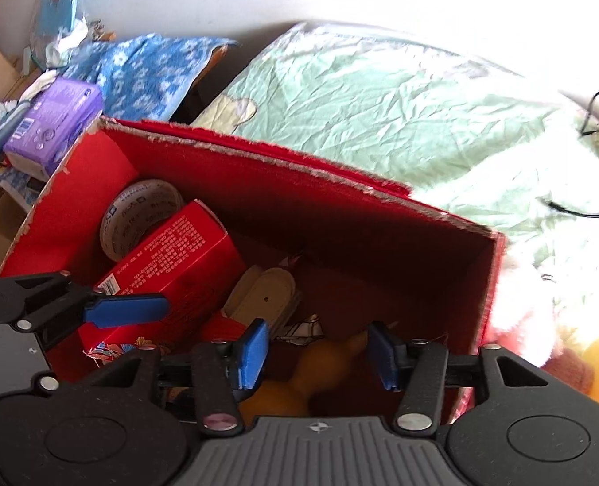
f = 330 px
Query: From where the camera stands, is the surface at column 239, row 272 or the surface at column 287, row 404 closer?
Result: The surface at column 287, row 404.
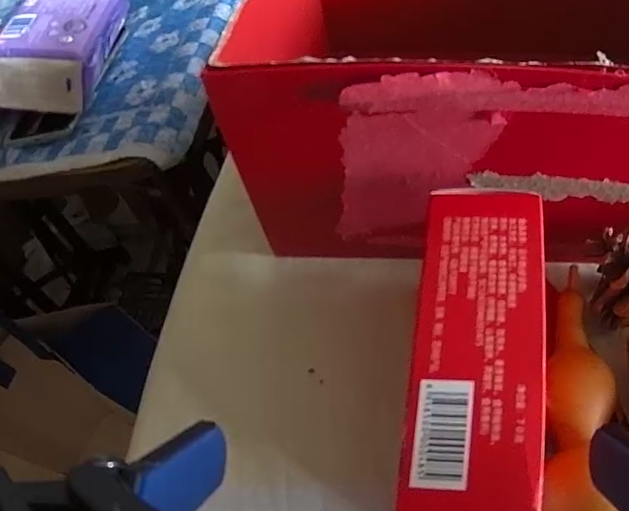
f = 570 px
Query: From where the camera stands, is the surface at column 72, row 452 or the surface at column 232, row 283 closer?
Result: The surface at column 232, row 283.
